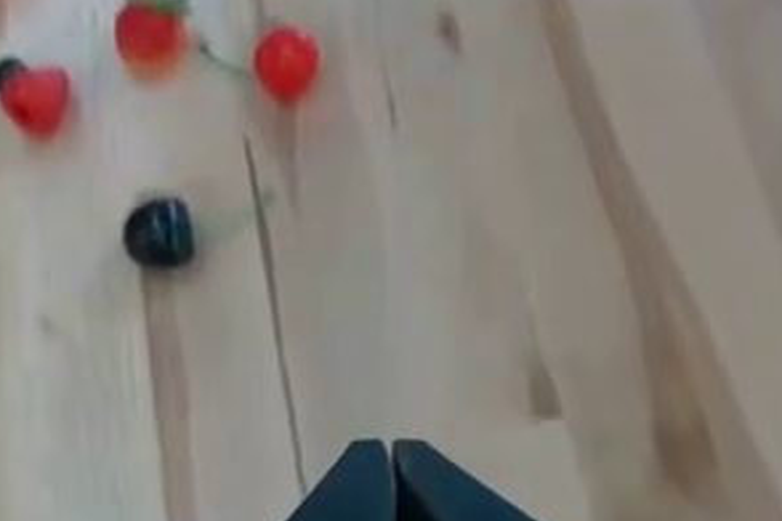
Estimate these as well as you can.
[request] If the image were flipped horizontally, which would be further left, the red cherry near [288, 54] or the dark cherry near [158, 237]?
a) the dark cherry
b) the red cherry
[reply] b
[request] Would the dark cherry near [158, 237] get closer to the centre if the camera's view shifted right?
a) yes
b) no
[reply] b
